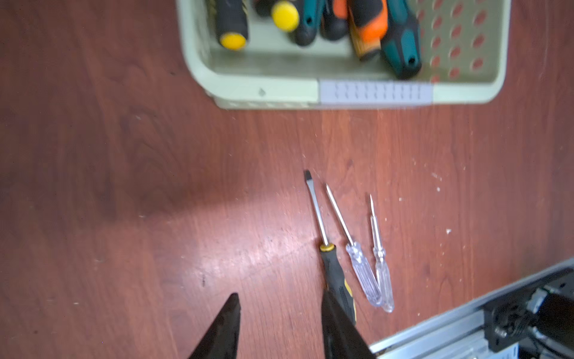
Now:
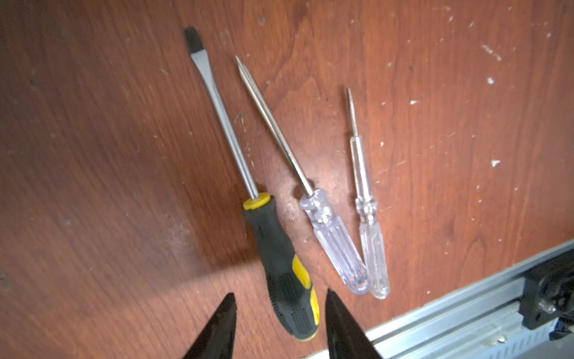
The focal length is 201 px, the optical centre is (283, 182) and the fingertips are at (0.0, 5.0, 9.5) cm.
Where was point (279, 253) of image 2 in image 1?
[338, 275]
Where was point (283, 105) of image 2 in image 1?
[340, 200]
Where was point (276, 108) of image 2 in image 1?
[337, 202]
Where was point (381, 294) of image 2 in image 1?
[389, 309]
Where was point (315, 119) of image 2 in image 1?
[354, 207]
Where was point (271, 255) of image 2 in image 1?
[335, 276]
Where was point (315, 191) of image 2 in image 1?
[354, 243]
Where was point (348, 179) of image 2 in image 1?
[369, 237]
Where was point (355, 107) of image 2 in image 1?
[373, 202]
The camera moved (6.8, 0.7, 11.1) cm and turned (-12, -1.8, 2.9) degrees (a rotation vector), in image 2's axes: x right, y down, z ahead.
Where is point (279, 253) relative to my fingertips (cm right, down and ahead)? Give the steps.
In image 1: (338, 275)
Lens distortion: small
Corrected for the turn = (338, 275) rotated by (12, 1.8, -2.9) degrees = (344, 226)
Disparity in x = 344 − 279 = 65 px
Pixels from centre = 344 − 283 = 61 px
Depth = (focal length × move right − pixels from centre × move ahead) / disparity = (201 × 6.8 − 61 × 11.1) / 65 = (1366.8 − 677.1) / 65 = 689.7 / 65 = 10.6 cm
Right of the camera ≈ -0.2 cm
Down from the camera ≈ 3.6 cm
From the fingertips = (right, down, depth) − fingertips = (-0.2, 3.6, 10.6) − (0.0, 5.0, 9.5) = (-0.2, -1.4, 1.1) cm
If I closed now, would that point be between the fingertips? no
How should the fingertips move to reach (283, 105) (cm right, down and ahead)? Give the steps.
In image 1: (340, 200)
Lens distortion: small
Corrected for the turn = (340, 200) rotated by (12, 1.8, -2.9) degrees = (347, 155)
Disparity in x = 347 − 283 = 64 px
Pixels from centre = 347 − 283 = 64 px
Depth = (focal length × move right − pixels from centre × move ahead) / disparity = (201 × 6.8 − 64 × 11.1) / 64 = (1366.8 − 710.4) / 64 = 656.4 / 64 = 10.3 cm
Right of the camera ≈ 0.0 cm
Down from the camera ≈ -3.7 cm
From the fingertips = (right, down, depth) − fingertips = (0.0, -3.7, 10.3) − (0.0, 5.0, 9.5) = (0.0, -8.7, 0.8) cm
If I closed now, would that point be between the fingertips? no
